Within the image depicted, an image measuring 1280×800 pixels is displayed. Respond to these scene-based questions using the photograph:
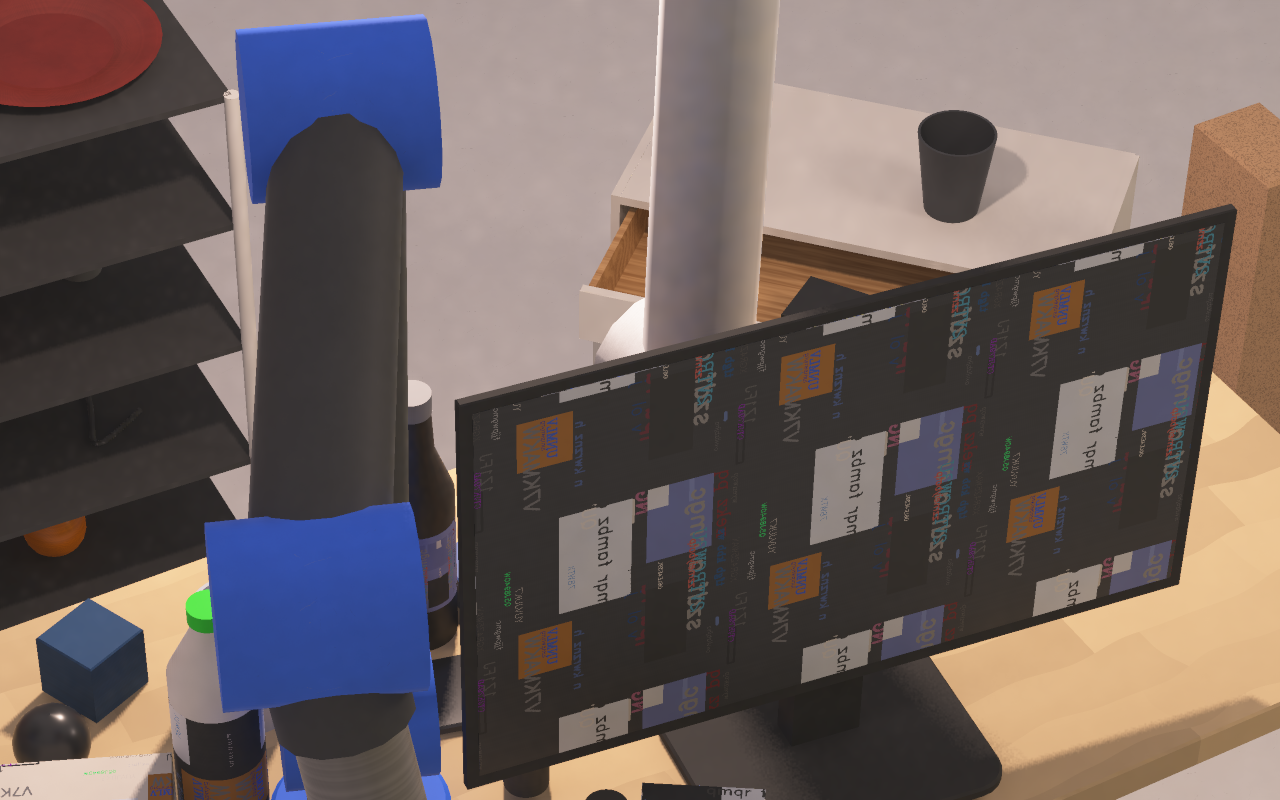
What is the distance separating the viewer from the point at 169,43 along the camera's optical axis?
3.540m

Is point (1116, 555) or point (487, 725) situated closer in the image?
point (487, 725)

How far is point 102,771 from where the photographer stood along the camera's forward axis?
247.2cm

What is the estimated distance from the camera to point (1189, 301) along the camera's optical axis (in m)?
2.454

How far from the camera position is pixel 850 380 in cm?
236.9

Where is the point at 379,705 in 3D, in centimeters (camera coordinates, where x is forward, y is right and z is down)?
(183.1, -13.5, 15.8)

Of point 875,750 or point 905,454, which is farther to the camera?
point 875,750

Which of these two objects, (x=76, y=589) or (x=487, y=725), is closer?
(x=487, y=725)

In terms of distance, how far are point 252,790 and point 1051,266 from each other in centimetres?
67.4

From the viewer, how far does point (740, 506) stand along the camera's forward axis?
2402 millimetres

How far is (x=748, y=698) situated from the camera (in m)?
2.527

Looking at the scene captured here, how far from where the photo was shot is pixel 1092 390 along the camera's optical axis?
8.106ft

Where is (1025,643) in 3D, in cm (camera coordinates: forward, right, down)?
(269.7, 29.4, 18.6)

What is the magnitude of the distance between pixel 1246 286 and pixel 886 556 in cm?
131.6

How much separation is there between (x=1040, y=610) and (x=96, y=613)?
698 millimetres

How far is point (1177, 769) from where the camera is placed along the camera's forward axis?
2631 millimetres

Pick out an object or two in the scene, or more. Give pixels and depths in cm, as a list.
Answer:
- cube (92,660): 258.7 cm
- monitor (831,518): 244.5 cm

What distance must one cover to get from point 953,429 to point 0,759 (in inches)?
29.15
